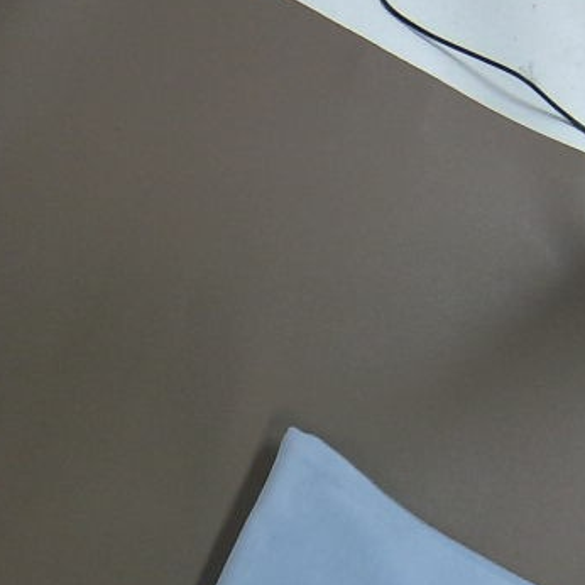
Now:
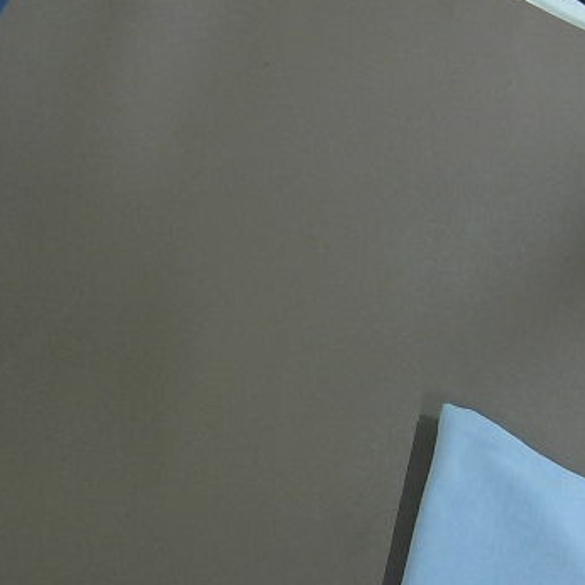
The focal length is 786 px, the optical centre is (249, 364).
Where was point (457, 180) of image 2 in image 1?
[331, 276]
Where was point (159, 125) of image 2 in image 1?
out of view
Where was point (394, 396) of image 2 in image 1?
[218, 534]
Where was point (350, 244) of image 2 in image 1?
[190, 345]
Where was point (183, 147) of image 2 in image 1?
out of view
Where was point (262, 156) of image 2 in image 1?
[97, 235]
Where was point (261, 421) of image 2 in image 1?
[41, 560]
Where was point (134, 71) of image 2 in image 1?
out of view
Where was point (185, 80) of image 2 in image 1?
[15, 140]
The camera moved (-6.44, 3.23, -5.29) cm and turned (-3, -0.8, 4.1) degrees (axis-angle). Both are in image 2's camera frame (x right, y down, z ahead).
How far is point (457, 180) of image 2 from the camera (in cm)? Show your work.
Match in image 1: (331, 276)
Lens distortion: small
With the camera's turn undone = (331, 276) rotated by (3, 0.8, -4.1) degrees = (335, 228)
Disparity in x = 335 - 457 = -122 px
Pixels from centre = 335 - 249 = 86 px
Depth = (focal length * move right - pixels from centre * move ahead) / disparity = (786 * (-6.44) - 86 * (-5.29)) / (-122) = (-5061.84 - (-454.94)) / (-122) = -4606.9 / (-122) = 37.8 cm
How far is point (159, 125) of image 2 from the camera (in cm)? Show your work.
Match in image 1: out of view, so can't triangulate
Estimated depth: about 34.6 cm
